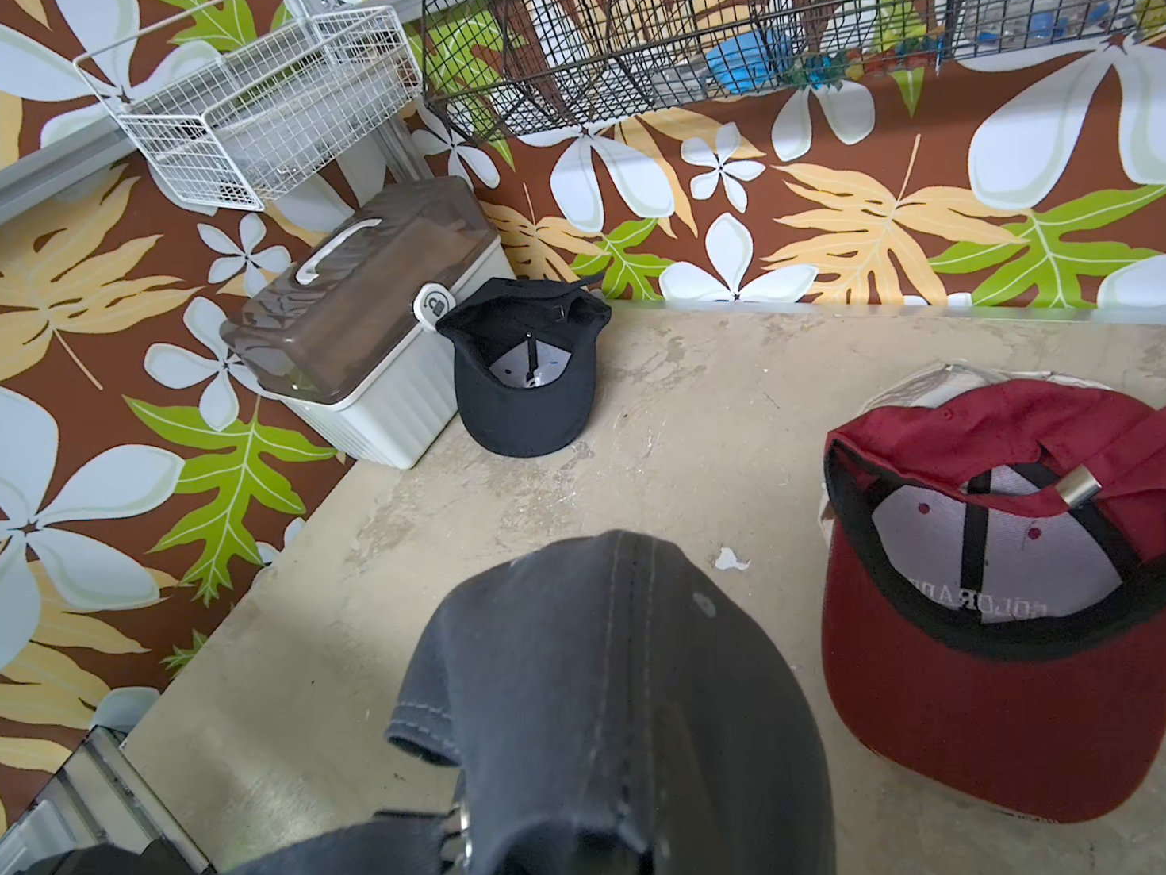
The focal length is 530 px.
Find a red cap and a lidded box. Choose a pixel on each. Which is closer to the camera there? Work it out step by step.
Red cap: pixel (1017, 623), depth: about 32.7 cm
Lidded box: pixel (374, 308), depth: about 62.6 cm
Compare the depths: 32.7 < 62.6
Answer: red cap
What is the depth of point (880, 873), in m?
0.32
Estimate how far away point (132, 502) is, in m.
0.59
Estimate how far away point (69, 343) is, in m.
0.54
